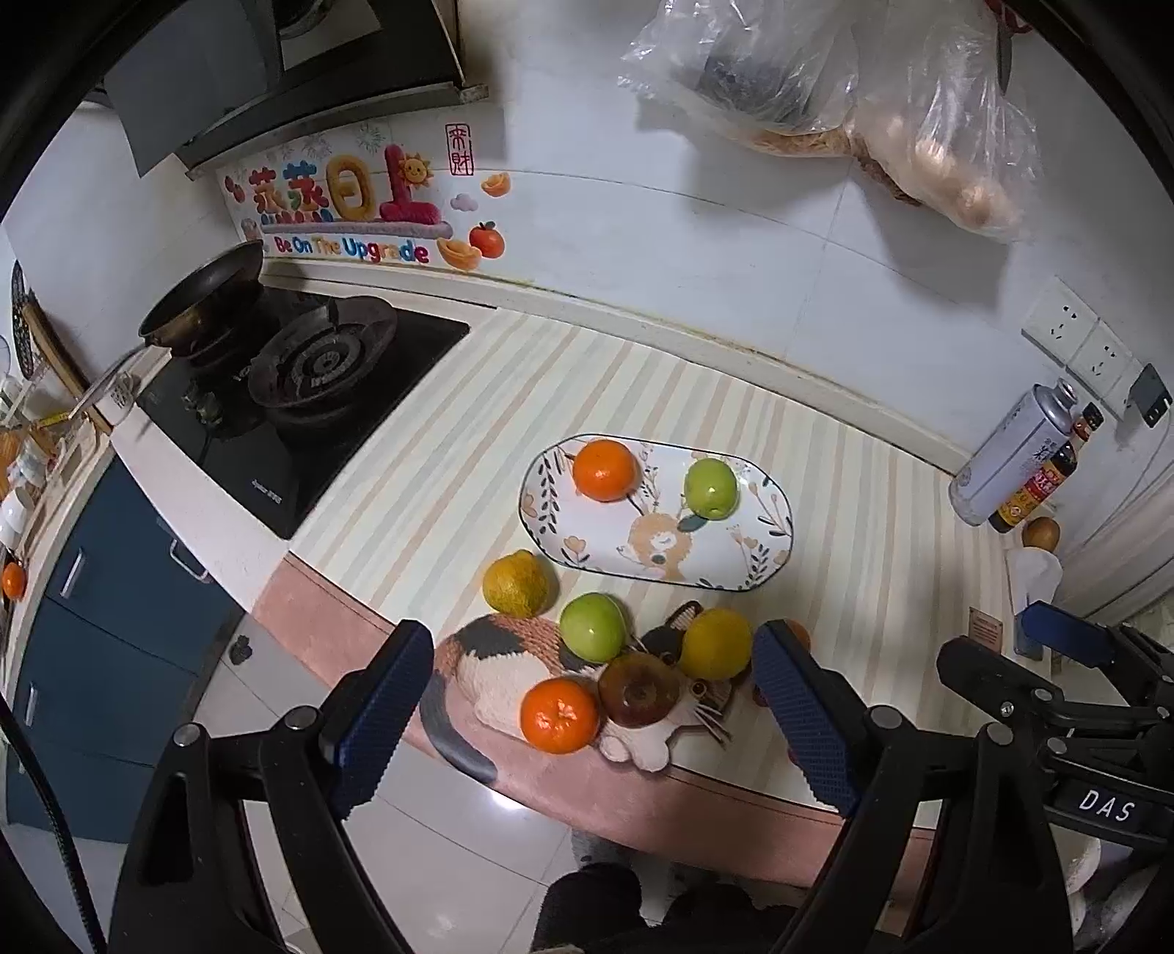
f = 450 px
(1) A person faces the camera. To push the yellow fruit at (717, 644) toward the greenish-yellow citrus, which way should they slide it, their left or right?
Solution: right
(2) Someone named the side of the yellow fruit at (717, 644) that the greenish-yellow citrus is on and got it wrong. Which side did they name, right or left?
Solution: right
